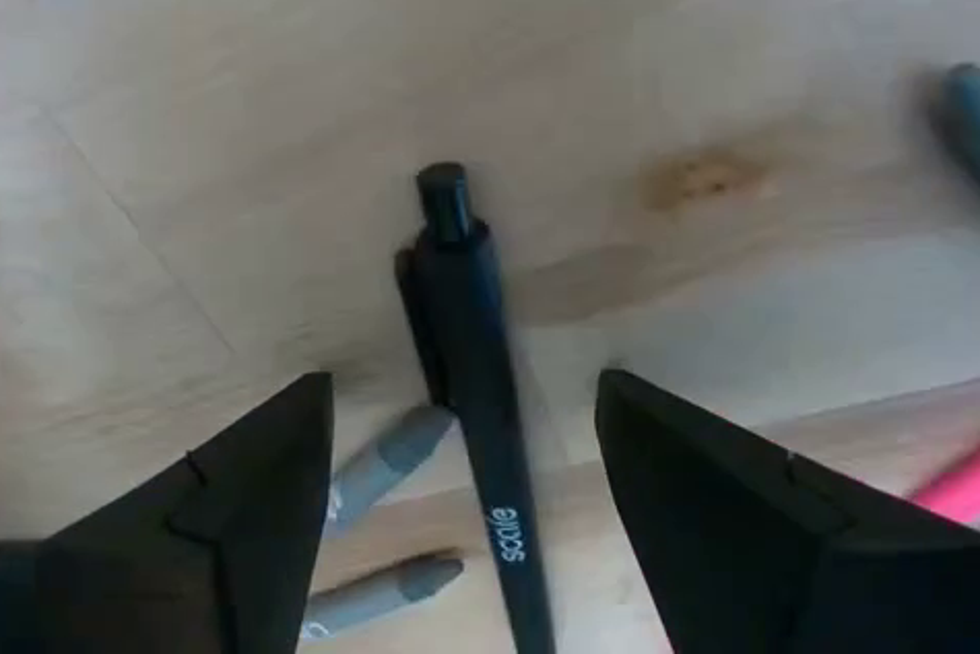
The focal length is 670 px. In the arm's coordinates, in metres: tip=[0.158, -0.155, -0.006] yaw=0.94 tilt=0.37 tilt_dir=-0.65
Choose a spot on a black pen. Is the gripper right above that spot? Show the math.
Black pen: at (479, 407)
Going straight down, the gripper lands at: (469, 405)
Error right in the image ~ 0.001 m
Error up in the image ~ 0.002 m
Image right, in the arm's axes = (cos(yaw), sin(yaw)) = (cos(0.94), sin(0.94)) = (0.590, 0.808)
Image up, in the arm's axes = (-sin(yaw), cos(yaw)) = (-0.808, 0.590)
Move = error right * image right + error up * image up = 0.001 * (0.590, 0.808) + 0.002 * (-0.808, 0.590) = (-0.001, 0.002) m
New position = tip + move = (0.158, -0.155) + (-0.001, 0.002) = (0.157, -0.153) m
Distance to move = sqrt((-0.001)**2 + 0.002**2) = 0.002 m
Lined up (within 0.02 m)? 0.002 < 0.02, so yes
